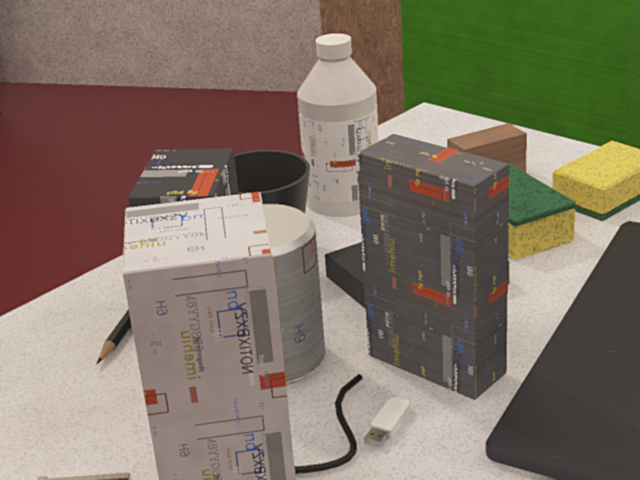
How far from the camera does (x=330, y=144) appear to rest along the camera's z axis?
0.969 metres

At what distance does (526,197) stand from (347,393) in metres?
0.264

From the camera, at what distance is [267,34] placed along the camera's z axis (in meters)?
3.889

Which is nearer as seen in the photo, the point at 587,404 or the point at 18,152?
the point at 587,404

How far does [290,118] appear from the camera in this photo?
12.280 ft

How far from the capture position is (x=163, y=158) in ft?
2.733

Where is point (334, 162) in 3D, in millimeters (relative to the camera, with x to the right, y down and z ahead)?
(13, -68, 976)

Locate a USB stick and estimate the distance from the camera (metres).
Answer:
(387, 421), 0.722 metres

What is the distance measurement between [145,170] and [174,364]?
0.286 meters

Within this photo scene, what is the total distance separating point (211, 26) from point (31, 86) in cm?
78.0

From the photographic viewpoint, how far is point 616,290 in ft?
2.746

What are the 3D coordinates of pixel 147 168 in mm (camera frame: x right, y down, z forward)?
(-127, -53, 819)

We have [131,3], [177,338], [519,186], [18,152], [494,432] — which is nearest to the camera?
[177,338]

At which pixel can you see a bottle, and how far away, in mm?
(336, 126), 960 mm

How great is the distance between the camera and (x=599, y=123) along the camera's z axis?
2.007 m

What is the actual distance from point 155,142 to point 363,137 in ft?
8.984

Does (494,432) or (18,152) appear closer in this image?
(494,432)

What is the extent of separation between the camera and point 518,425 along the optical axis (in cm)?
70.3

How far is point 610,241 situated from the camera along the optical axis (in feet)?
2.978
